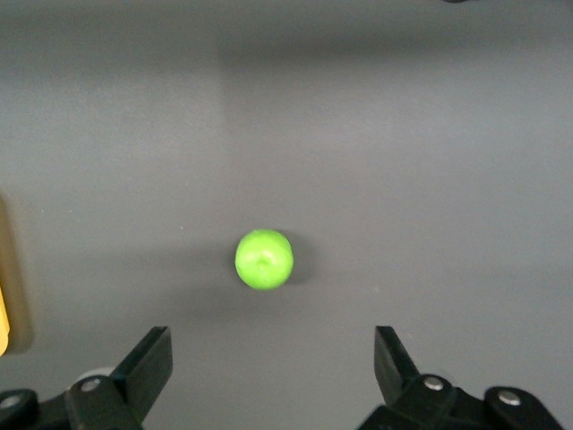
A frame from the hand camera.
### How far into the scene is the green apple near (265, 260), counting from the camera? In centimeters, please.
42.8 cm

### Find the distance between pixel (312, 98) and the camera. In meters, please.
0.456 m

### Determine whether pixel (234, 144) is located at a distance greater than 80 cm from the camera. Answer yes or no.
no

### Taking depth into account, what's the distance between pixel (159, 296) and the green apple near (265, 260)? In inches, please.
7.7 in

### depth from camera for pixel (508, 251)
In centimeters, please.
47.9 cm

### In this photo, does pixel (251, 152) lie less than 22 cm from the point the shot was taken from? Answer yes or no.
no

